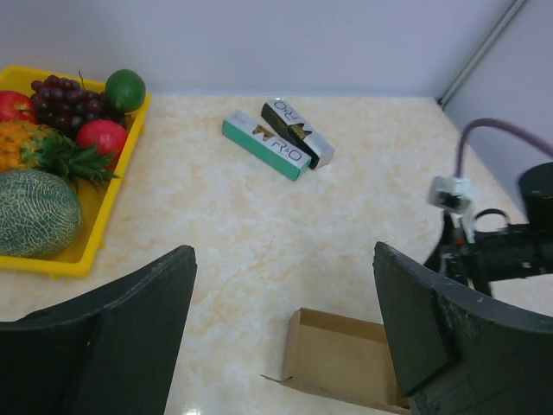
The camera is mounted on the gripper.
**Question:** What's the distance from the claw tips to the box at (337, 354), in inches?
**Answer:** 16.4 inches

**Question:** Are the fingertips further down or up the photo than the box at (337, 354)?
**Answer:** up

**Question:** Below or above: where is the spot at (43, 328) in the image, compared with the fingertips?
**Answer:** below

